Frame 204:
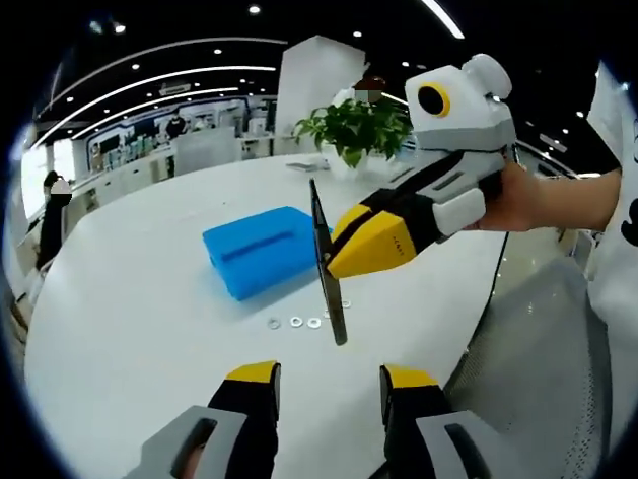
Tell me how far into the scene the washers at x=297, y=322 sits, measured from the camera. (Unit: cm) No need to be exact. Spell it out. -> Twenty-four centimetres.
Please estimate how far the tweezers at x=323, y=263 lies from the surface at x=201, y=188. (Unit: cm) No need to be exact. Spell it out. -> Seventy centimetres.
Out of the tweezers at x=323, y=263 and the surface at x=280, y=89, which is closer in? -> The tweezers at x=323, y=263.
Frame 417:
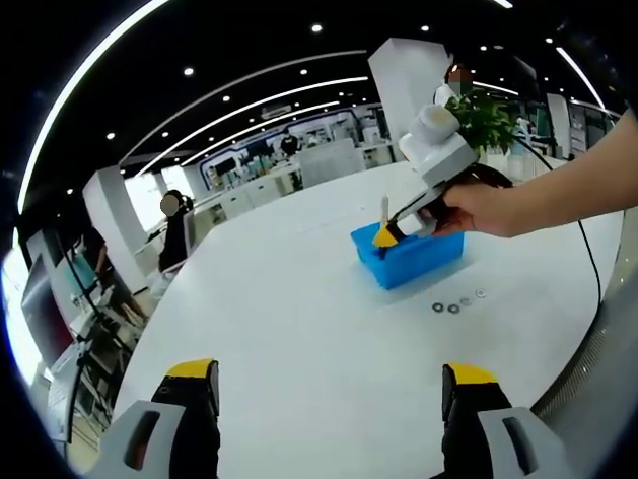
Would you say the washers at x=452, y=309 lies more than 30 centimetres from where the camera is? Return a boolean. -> False
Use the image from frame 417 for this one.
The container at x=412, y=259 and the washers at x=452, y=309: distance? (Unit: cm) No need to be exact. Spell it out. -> Nine centimetres.
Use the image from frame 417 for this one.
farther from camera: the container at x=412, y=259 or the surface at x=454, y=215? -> The container at x=412, y=259.
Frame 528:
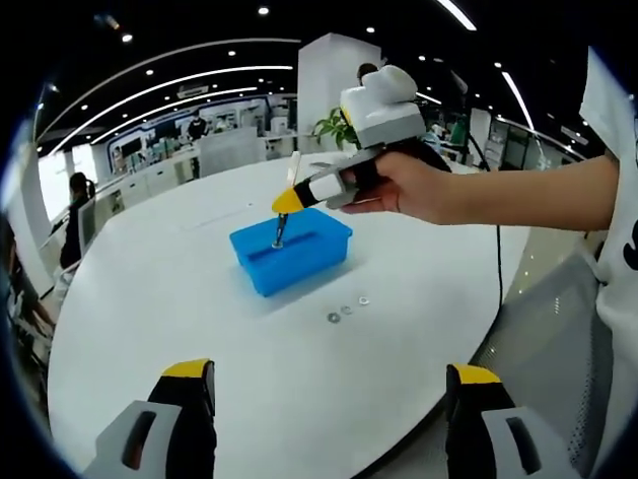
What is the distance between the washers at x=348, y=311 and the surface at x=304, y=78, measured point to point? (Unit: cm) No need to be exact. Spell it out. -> Three hundred seventy-two centimetres.
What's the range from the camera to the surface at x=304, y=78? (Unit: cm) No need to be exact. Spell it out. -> Two hundred seventy-eight centimetres.
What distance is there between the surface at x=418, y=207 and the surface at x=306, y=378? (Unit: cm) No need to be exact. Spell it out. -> Twenty-one centimetres.
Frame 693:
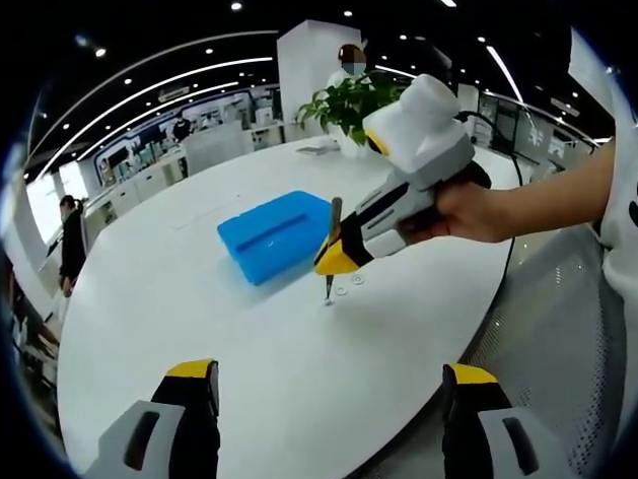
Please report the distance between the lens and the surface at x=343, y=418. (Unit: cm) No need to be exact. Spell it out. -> Fourteen centimetres.
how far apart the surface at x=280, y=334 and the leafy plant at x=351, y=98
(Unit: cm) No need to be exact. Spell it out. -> Sixty-six centimetres.
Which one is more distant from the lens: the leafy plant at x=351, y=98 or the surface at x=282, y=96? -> The surface at x=282, y=96.
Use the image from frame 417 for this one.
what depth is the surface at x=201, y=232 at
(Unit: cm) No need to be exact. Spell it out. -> Three hundred fifteen centimetres.
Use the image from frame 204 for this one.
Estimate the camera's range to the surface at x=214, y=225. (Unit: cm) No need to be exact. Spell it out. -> Forty-three centimetres.
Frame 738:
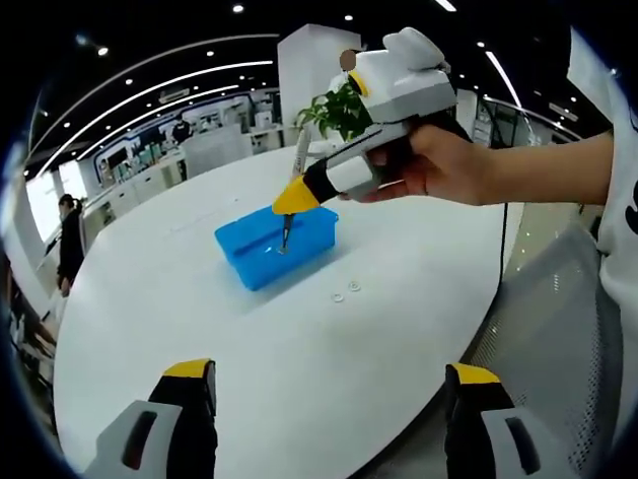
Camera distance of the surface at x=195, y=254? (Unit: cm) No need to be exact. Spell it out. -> Thirty-seven centimetres.
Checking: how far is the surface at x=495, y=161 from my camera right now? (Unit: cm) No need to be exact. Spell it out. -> Twelve centimetres.
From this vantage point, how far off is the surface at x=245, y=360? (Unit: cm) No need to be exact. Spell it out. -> Twenty centimetres.
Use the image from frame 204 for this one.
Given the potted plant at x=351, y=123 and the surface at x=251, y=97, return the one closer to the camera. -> The potted plant at x=351, y=123.
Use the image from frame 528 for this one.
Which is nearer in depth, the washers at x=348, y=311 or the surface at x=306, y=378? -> The surface at x=306, y=378.
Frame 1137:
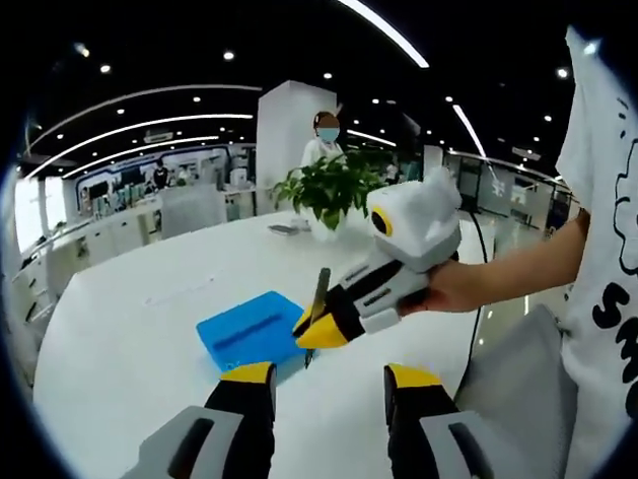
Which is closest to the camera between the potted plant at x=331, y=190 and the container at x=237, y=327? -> The container.
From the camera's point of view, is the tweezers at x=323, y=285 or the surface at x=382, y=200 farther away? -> The tweezers at x=323, y=285.
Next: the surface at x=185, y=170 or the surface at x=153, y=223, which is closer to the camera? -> The surface at x=153, y=223.
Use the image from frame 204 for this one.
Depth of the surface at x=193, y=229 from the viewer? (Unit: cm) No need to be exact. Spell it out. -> Forty-one centimetres.
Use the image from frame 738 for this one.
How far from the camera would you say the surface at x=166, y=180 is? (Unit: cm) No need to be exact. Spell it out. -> Two hundred nine centimetres.
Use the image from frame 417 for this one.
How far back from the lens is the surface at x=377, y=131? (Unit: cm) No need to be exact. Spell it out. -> Three hundred thirteen centimetres.
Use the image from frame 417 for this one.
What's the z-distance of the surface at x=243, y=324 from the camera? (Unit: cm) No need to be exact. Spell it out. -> Thirty-three centimetres.
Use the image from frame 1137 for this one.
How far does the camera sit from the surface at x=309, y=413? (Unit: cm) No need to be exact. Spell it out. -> Twenty-one centimetres.
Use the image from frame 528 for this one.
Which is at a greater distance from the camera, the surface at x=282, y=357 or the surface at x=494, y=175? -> The surface at x=282, y=357.
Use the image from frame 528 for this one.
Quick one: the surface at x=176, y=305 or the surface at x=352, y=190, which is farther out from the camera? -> The surface at x=176, y=305.
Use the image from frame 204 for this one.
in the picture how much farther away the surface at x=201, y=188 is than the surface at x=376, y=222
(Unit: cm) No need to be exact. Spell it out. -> Fifty-four centimetres.
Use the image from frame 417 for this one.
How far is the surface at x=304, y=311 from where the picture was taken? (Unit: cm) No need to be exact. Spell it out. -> Thirty-one centimetres.
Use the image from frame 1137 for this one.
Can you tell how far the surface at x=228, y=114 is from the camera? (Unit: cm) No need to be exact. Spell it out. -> Three hundred eighty-three centimetres.
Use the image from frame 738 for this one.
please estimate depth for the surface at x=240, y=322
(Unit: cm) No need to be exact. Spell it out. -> Twenty-four centimetres.
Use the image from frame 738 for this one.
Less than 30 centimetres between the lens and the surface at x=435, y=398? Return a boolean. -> True
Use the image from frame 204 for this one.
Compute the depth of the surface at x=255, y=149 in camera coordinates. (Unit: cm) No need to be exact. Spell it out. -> Three hundred seventy-three centimetres.
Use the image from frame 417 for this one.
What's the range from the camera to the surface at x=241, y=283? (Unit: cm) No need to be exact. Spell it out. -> Forty-five centimetres.
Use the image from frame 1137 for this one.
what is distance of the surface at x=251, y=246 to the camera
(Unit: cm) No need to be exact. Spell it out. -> Seventy-six centimetres.
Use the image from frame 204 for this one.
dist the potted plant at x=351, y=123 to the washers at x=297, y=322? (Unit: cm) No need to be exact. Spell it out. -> Sixty centimetres.
